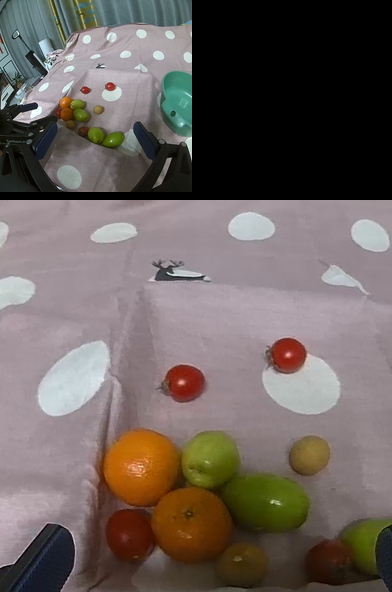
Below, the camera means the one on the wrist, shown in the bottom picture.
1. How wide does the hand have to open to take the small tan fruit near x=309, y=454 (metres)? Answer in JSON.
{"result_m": 0.029}
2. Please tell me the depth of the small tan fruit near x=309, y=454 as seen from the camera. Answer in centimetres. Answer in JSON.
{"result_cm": 23.3}
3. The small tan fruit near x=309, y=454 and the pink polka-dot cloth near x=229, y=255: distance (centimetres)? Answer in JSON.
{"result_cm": 31.8}
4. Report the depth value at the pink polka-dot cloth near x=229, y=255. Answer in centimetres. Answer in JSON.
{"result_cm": 43.7}
